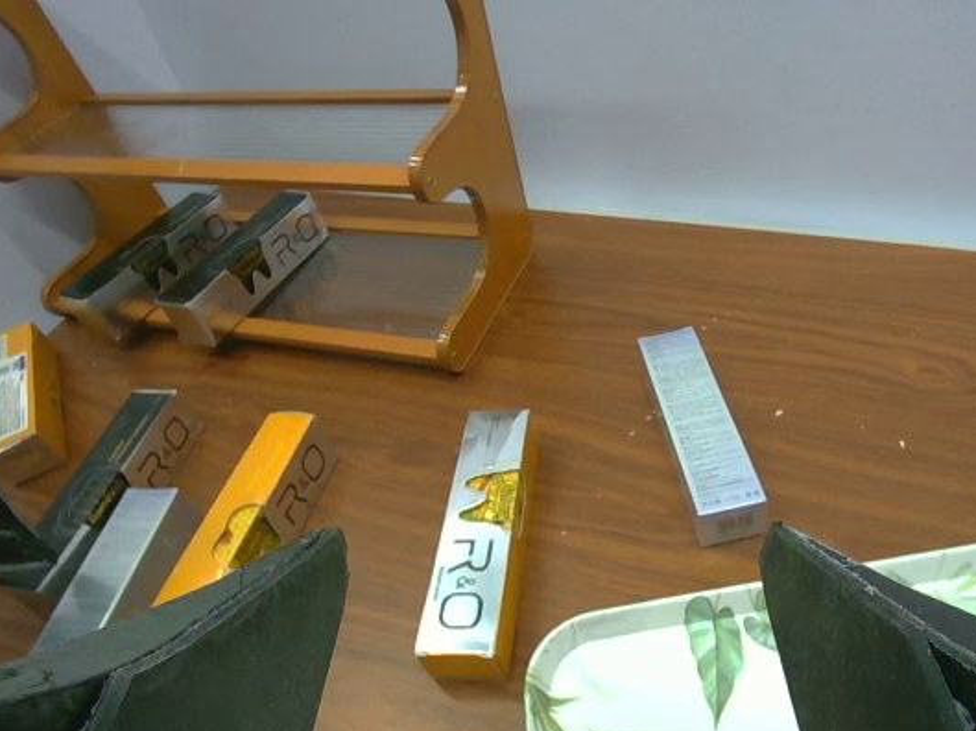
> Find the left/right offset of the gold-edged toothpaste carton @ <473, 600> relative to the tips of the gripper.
4.9 centimetres to the left
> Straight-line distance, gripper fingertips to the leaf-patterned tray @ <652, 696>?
29.1 centimetres
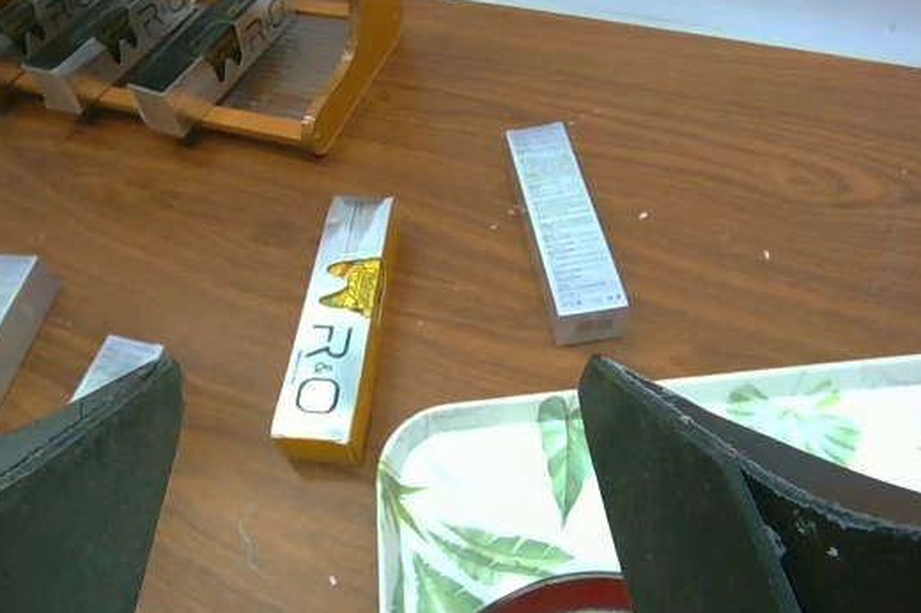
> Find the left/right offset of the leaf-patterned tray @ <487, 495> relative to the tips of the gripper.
6.0 centimetres to the right
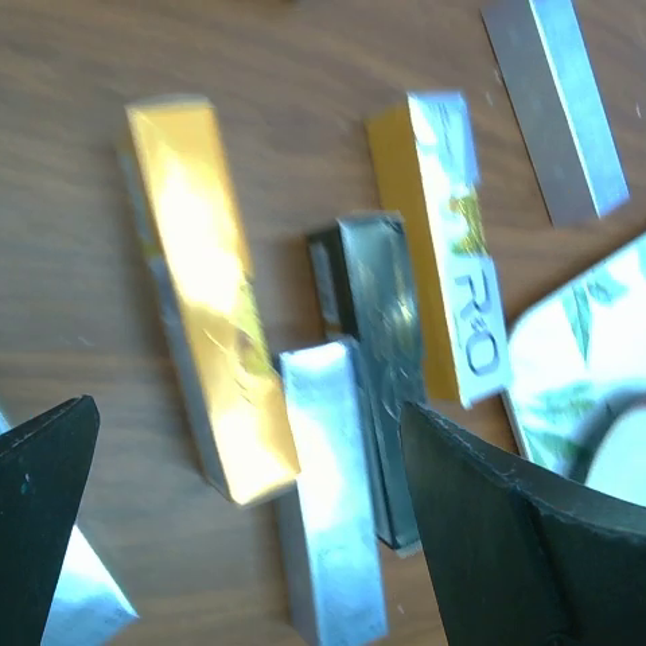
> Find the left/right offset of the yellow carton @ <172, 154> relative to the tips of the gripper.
3.6 centimetres to the left
